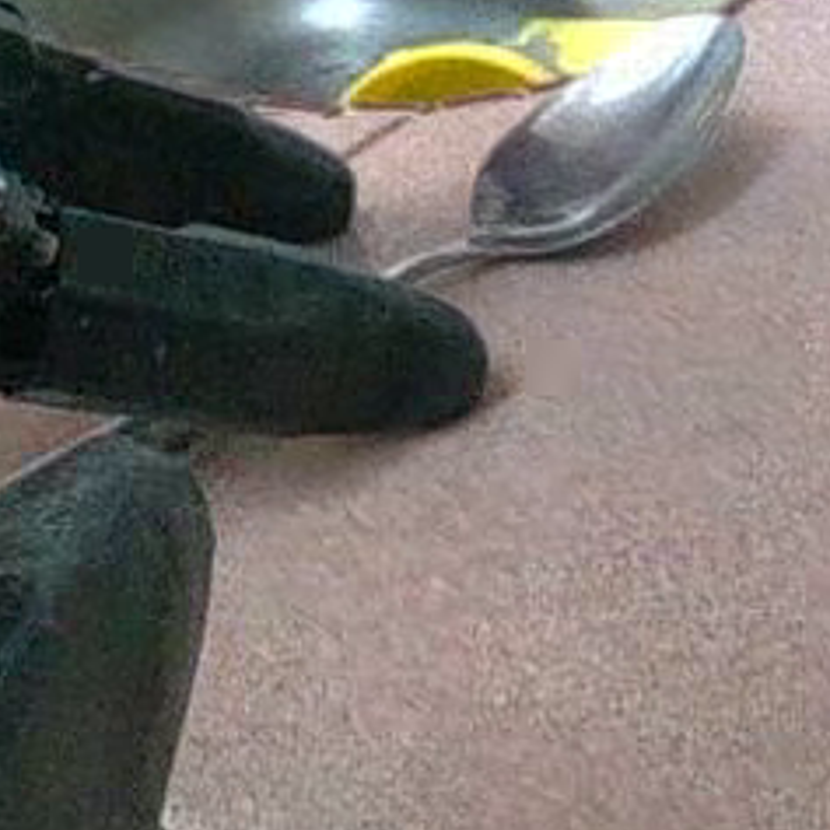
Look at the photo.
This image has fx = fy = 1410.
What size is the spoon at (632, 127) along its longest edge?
About 71 millimeters.
